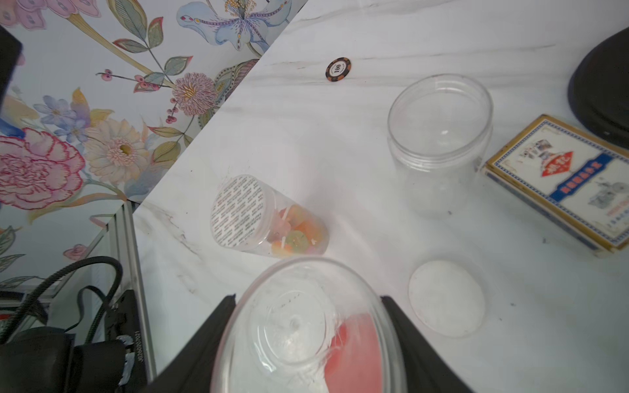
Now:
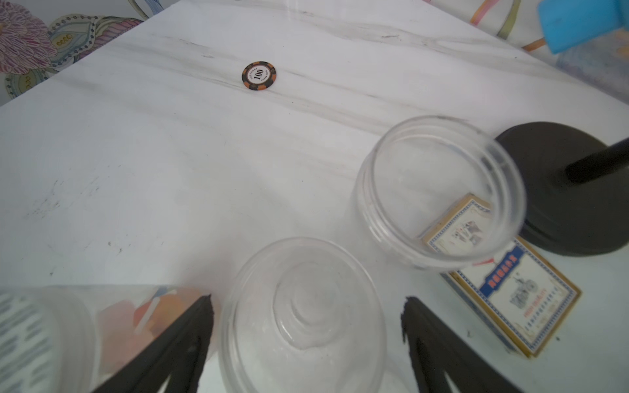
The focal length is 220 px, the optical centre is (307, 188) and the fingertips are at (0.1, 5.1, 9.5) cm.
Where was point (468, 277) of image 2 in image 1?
[536, 187]
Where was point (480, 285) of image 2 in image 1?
[551, 192]
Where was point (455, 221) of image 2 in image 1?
[524, 142]
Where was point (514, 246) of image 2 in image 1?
[599, 153]
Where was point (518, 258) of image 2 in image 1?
[604, 164]
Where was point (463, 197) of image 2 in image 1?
[534, 120]
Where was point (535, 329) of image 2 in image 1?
[622, 225]
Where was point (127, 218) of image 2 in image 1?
[267, 180]
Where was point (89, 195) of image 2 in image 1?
[246, 171]
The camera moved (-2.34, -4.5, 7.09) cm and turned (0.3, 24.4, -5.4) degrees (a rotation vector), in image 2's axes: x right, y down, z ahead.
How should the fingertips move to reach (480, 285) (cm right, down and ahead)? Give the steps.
Same point in image 1: (551, 192)
Lens distortion: small, but non-square pixels can throw off triangulation
Depth ≈ 15.1 cm
Right of the camera ≈ 11.9 cm
Down from the camera ≈ 6.2 cm
Offset = (right, down, depth) − fingertips = (11.9, 6.2, 15.1) − (0.1, 5.1, 9.5) = (11.8, 1.1, 5.6) cm
Between the fingers? no
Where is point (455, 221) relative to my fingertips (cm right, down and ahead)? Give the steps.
Same point in image 1: (524, 142)
Lens distortion: small
Corrected for the turn = (524, 142) rotated by (-0.3, -24.4, 5.4) degrees = (390, 166)
Shift in x = 390 − 455 = -65 px
Pixels from centre = 390 − 307 = 83 px
Depth = (focal length × move right − pixels from centre × move ahead) ÷ shift = (220 × (-2.34) − 83 × 7.09) ÷ (-65) = (-514.8 − 588.47) ÷ (-65) = -1103.27 ÷ (-65) = 17.0 cm
Right of the camera = (x − centre x) × depth ÷ focal length = (455 − 307) × 17.0 ÷ 220 = 11.4 cm
Down from the camera = (y − centre y) × depth ÷ focal length = (221 − 188) × 17.0 ÷ 220 = 2.5 cm
Offset = (right, down, depth) − fingertips = (11.4, 2.5, 17.0) − (0.1, 5.1, 9.5) = (11.3, -2.6, 7.5) cm
Between the fingers? no
